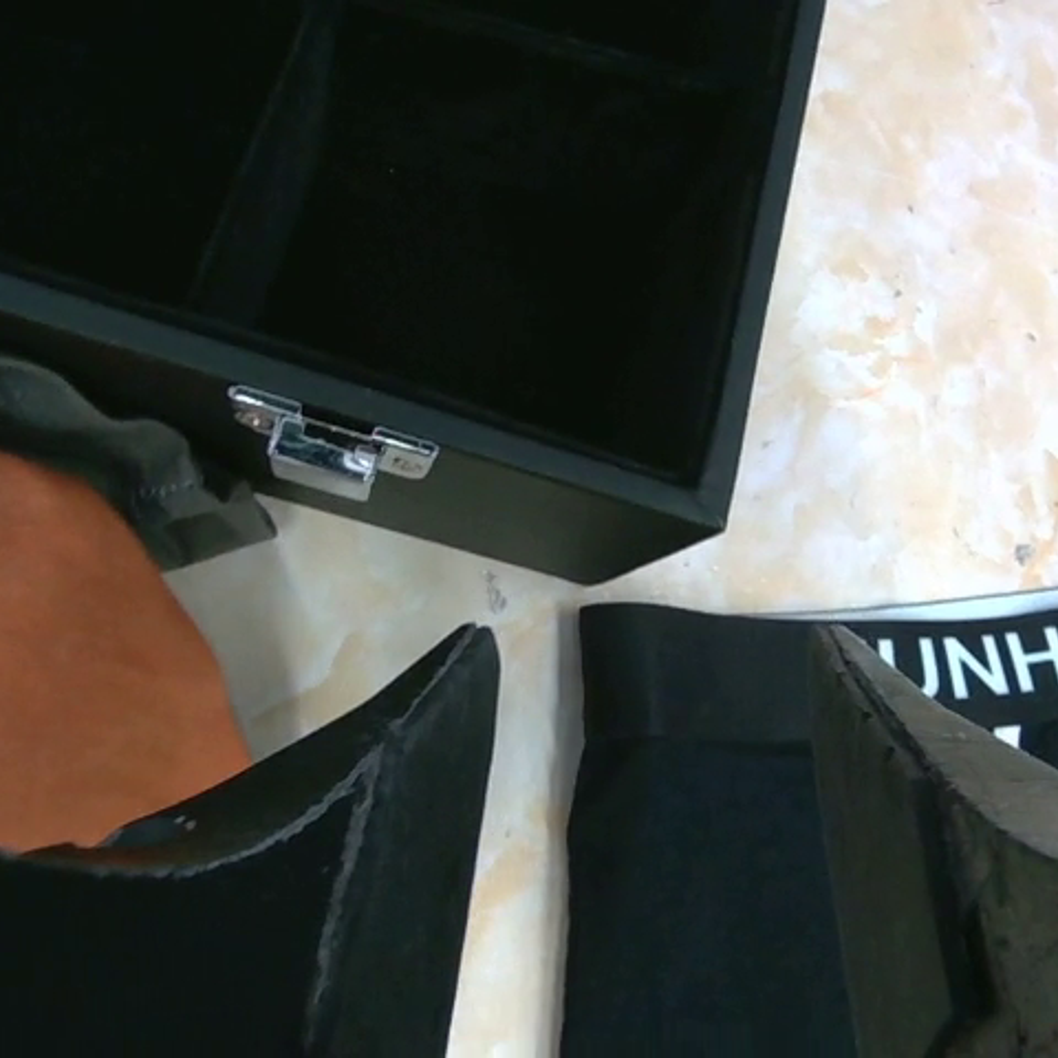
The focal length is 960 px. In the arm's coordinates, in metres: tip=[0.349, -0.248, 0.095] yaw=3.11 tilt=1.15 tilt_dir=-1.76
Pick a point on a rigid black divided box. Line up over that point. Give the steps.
Rigid black divided box: at (371, 230)
Going straight down, the gripper lands at: (537, 692)
Gap right in the image: about -0.046 m
Gap up in the image: about 0.103 m
Image right, in the arm's axes = (cos(yaw), sin(yaw)) = (cos(3.11), sin(3.11)) = (-1.000, 0.032)
Image up, in the arm's axes = (-sin(yaw), cos(yaw)) = (-0.032, -1.000)
Move = gap right * image right + gap up * image up = -0.046 * (-1.000, 0.032) + 0.103 * (-0.032, -1.000) = (0.043, -0.104) m
Goal = tip + move = (0.349, -0.248) + (0.043, -0.104) = (0.392, -0.352) m
Distance to move = sqrt(0.043^2 + (-0.104)^2) = 0.113 m
Lined up already (within 0.02 m)? 0.113 >= 0.02, so no
